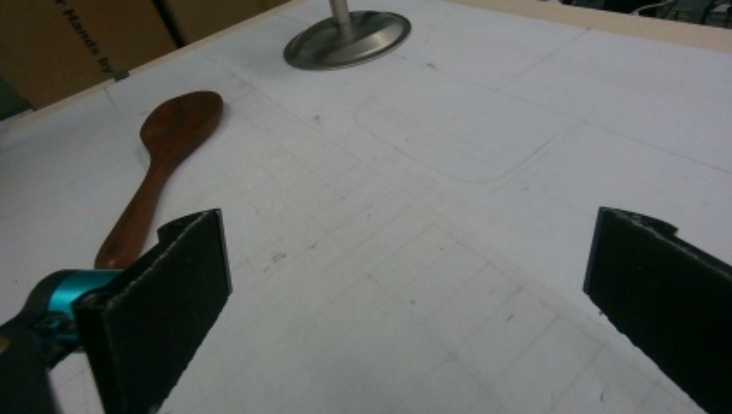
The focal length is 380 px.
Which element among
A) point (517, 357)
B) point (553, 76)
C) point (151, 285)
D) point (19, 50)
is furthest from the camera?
point (19, 50)

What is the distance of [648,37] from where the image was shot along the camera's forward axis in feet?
1.020

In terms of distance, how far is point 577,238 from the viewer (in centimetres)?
18.9

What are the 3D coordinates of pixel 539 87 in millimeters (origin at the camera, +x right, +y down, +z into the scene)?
(134, -92, 290)

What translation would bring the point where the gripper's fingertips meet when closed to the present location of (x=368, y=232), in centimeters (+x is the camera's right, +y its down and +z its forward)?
(-0.7, 0.9, 10.7)

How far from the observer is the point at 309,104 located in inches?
13.32

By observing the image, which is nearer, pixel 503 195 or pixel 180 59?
pixel 503 195

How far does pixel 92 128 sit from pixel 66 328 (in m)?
0.422

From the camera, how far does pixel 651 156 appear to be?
0.218 meters

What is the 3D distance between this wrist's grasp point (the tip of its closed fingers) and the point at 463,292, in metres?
0.086

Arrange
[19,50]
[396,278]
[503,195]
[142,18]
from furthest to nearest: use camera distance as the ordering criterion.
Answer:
[142,18] > [19,50] > [503,195] > [396,278]

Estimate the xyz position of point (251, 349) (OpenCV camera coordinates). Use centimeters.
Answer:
(-5.6, 6.9, 18.1)

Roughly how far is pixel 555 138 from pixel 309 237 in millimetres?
170

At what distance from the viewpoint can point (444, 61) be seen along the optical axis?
34.7 cm

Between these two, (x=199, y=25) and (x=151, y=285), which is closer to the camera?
(x=151, y=285)

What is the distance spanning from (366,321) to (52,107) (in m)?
0.525

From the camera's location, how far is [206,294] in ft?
0.256

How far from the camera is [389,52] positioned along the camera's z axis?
0.381m

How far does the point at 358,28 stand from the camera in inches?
16.51

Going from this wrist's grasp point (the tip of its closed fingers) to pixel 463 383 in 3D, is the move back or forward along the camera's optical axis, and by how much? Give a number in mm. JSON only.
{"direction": "forward", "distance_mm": 39}

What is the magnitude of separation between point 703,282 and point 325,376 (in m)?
0.141

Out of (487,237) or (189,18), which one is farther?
(189,18)

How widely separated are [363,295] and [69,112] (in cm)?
44.9

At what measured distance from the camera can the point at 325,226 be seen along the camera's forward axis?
228 millimetres

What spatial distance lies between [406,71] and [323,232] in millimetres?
196

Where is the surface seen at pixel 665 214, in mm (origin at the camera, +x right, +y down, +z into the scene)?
(152, 4, 189)

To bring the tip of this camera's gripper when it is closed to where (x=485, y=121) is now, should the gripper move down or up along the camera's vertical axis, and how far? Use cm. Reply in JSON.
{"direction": "up", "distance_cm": 6.8}
